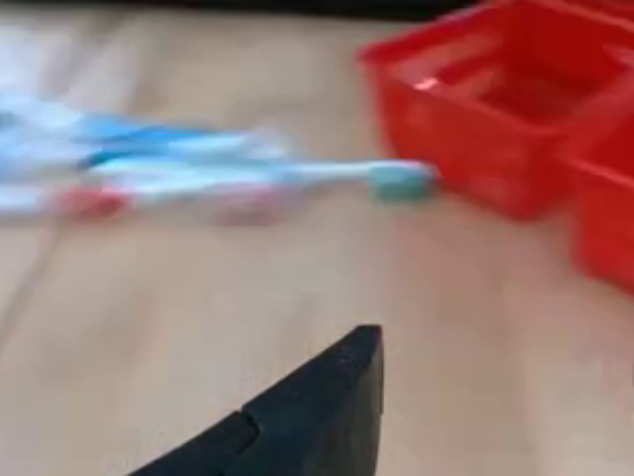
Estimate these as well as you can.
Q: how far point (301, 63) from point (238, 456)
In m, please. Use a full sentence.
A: The direct distance between point (301, 63) and point (238, 456) works out to 0.416 m.
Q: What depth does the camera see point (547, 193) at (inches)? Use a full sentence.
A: The z-distance from the camera to point (547, 193) is 11.9 in.
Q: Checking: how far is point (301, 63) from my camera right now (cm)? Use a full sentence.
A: From the viewpoint of this photo, point (301, 63) is 45.9 cm away.
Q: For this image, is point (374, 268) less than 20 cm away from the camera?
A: nope
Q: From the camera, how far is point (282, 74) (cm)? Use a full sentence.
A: From the viewpoint of this photo, point (282, 74) is 44.6 cm away.
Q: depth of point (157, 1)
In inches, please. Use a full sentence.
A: Looking through the camera, point (157, 1) is about 20.8 in away.
